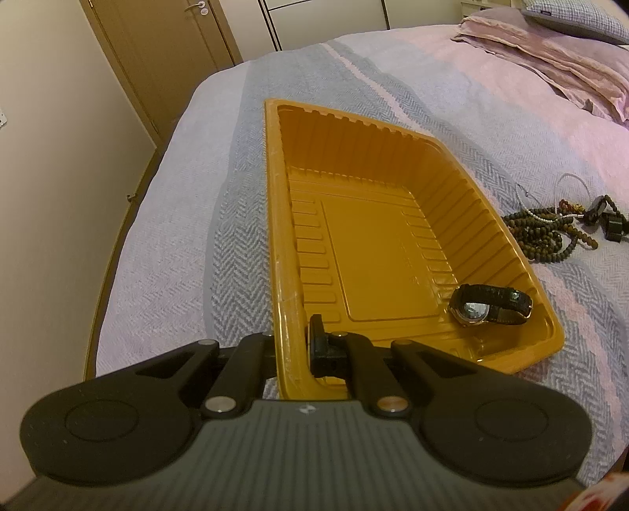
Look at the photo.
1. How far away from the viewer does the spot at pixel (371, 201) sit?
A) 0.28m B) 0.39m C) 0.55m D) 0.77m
A
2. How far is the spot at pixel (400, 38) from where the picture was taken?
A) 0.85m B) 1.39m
A
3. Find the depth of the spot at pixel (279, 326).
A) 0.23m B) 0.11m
B
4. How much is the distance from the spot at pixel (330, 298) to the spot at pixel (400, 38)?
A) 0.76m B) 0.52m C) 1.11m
C
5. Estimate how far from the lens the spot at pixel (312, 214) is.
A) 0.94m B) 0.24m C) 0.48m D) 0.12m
B
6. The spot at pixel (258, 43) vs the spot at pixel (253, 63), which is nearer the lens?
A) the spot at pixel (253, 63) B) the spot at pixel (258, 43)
A
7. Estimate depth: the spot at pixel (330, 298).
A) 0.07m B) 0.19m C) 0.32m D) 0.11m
B
